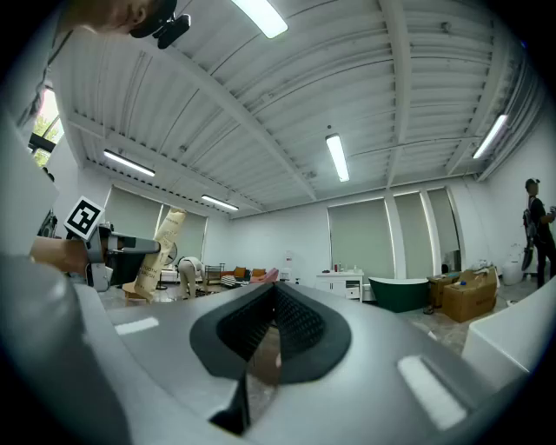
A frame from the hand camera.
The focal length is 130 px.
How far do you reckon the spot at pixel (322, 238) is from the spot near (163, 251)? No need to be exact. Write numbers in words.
Twelve feet.
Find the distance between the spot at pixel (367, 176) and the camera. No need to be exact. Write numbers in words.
Eight feet.
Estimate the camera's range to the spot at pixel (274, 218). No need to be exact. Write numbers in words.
Fourteen feet.
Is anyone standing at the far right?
Yes, someone in dark clothes.
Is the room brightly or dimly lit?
Brightly lit.
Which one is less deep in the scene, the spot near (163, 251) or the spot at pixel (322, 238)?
The spot near (163, 251).
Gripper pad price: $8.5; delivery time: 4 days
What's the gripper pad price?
$8.5
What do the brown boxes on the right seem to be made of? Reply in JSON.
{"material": "cardboard"}
